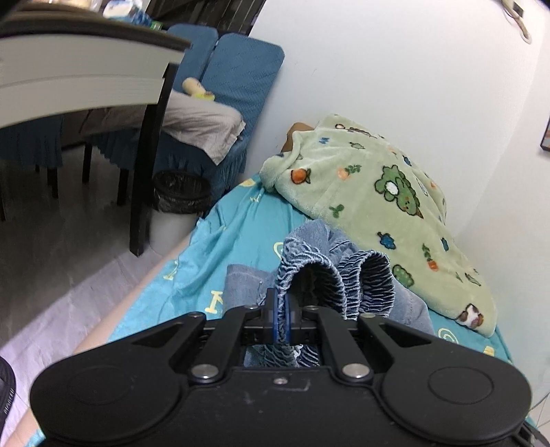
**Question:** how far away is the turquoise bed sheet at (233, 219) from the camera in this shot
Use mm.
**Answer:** 500 millimetres.

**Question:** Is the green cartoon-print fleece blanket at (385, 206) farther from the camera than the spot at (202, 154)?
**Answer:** no

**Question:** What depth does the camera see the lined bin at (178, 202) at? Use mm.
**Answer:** Somewhere near 752 millimetres.

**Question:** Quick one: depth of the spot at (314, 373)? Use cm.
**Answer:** Close to 6.0 centimetres.

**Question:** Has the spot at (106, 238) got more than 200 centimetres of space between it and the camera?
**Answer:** no

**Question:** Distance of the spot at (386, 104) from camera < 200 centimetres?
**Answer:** yes

